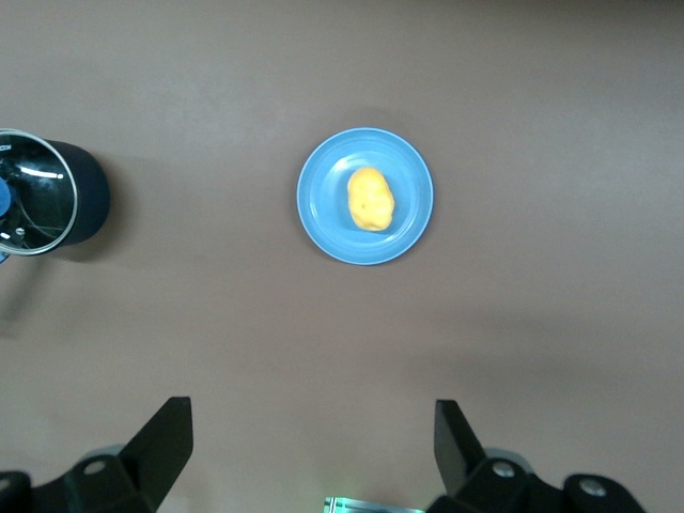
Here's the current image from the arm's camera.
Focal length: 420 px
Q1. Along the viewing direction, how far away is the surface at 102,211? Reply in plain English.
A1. Seen from the camera, the surface at 102,211 lies at a depth of 624mm.

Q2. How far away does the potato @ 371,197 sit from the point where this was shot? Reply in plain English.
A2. The distance between the camera and the potato @ 371,197 comes out to 568mm.

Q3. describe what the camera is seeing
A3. A top-down view of a plain greyish-beige surface with a yellow lumpy item on a blue plate, a dark pot with a glass lid at the left edge, and black gripper parts along the bottom.

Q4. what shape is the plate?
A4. Round

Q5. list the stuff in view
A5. A plate with a yellow lump on it, a lidded pot, black gripper parts and a bit of a shiny teal object at the bottom edge.

